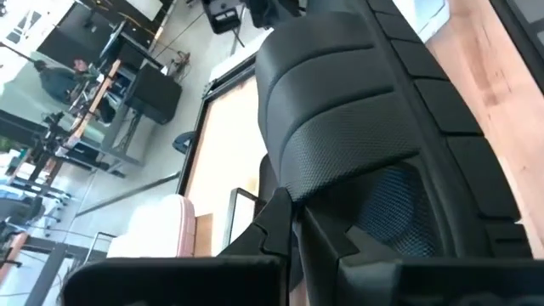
The distance between the camera and pixel (460, 80) comes out to 38.4cm.
The distance between the camera and pixel (501, 52) comes out to 36.4cm.
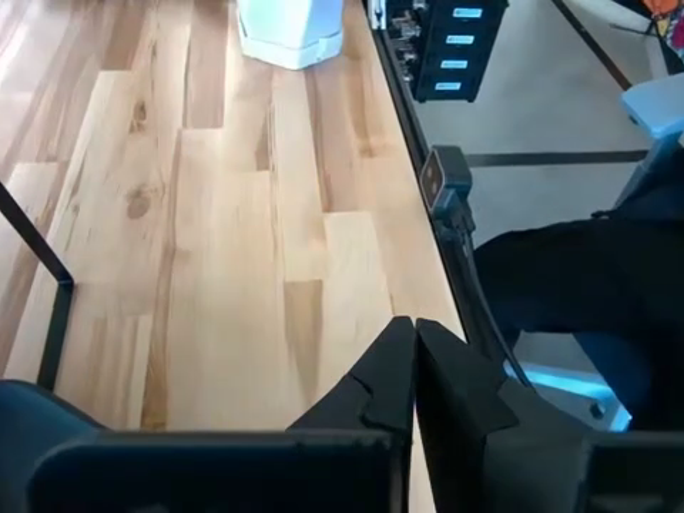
The distance between the camera and pixel (70, 409) comes out to 28.8cm.
The distance between the camera and pixel (287, 120) comes out to 49.1cm.
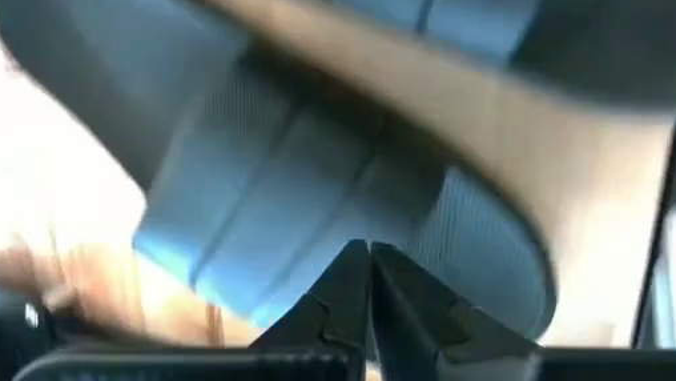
The distance between the camera and pixel (233, 109) comes out to 15.9cm.
The distance between the camera and pixel (261, 215) comes out to 16.0cm.
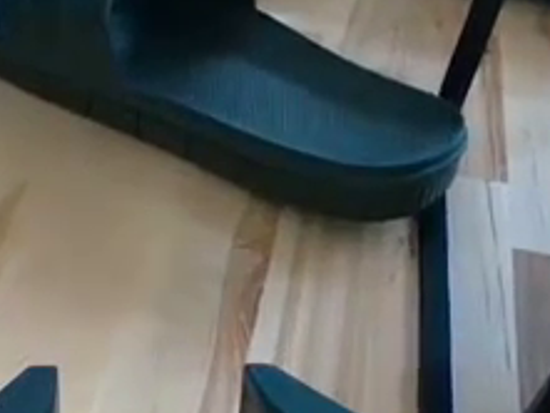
The distance between the camera and pixel (421, 401) comes out to 26.9cm.
The distance between the camera and pixel (130, 279) comes out to 28.5cm.
